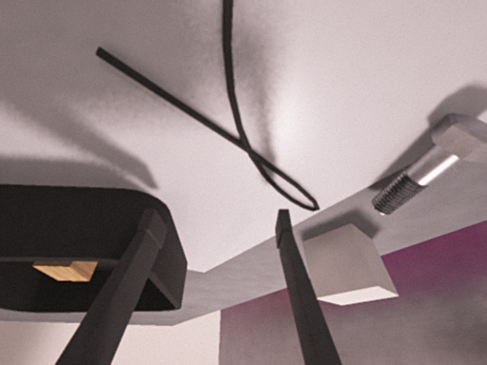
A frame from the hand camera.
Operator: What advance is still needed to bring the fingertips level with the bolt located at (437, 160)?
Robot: 1.4 cm
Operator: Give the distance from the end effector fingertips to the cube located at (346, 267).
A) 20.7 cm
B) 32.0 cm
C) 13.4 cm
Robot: C)
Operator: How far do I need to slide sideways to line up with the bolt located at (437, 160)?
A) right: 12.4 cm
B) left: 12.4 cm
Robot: A)
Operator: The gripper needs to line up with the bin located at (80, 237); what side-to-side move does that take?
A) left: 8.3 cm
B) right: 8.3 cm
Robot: A)
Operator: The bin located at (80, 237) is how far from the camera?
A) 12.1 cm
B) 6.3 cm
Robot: A)
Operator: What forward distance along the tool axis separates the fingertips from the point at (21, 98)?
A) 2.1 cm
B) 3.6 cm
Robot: A)
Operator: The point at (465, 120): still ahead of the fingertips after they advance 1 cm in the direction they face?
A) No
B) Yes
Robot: B)
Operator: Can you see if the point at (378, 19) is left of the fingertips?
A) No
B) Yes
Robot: A)
